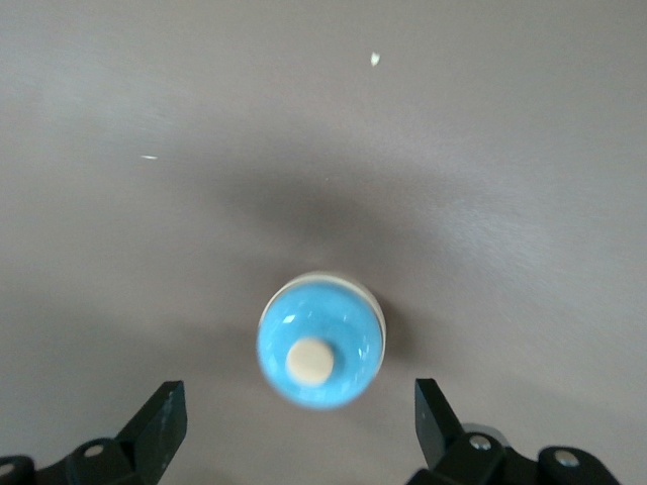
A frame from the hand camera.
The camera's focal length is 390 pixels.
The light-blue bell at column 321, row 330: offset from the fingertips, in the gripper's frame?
9 mm to the right, 22 mm up, 6 mm forward

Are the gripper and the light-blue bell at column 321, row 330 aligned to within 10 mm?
no

